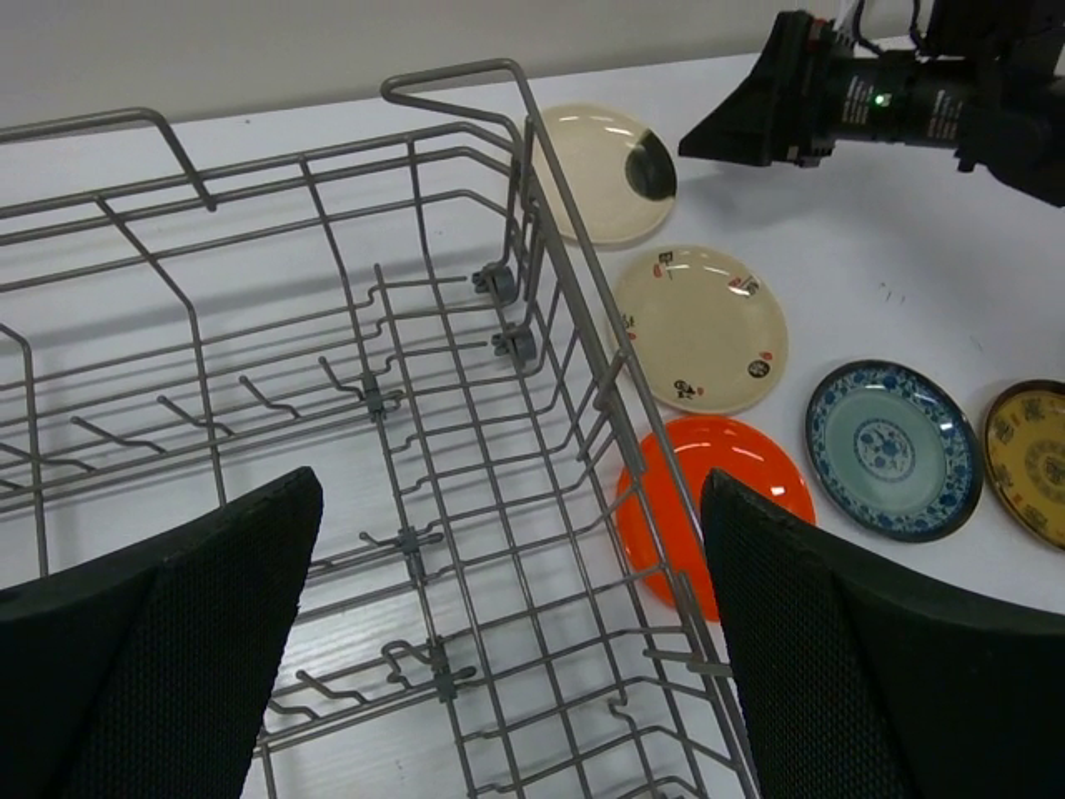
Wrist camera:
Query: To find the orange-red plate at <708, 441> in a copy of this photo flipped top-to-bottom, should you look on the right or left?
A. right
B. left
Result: A. right
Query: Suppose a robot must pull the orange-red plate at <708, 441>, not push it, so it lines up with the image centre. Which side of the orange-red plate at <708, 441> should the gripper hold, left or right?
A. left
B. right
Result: A. left
